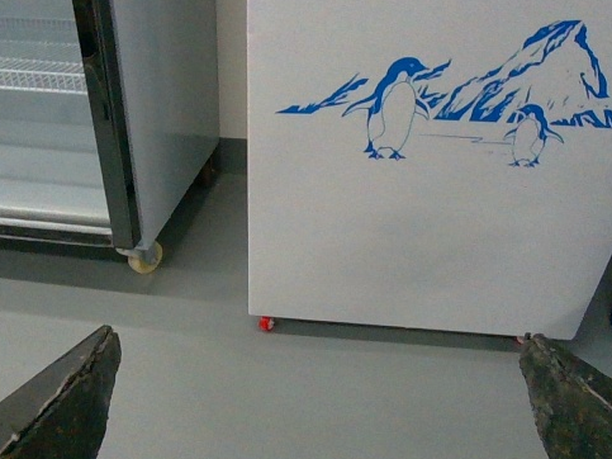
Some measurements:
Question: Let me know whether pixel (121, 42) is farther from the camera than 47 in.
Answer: No

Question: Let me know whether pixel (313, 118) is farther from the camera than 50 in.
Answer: No

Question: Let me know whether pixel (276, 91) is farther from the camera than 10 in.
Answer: Yes

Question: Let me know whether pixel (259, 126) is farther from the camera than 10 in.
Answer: Yes

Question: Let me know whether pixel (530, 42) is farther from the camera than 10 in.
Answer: Yes

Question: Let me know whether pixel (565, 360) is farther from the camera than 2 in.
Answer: Yes

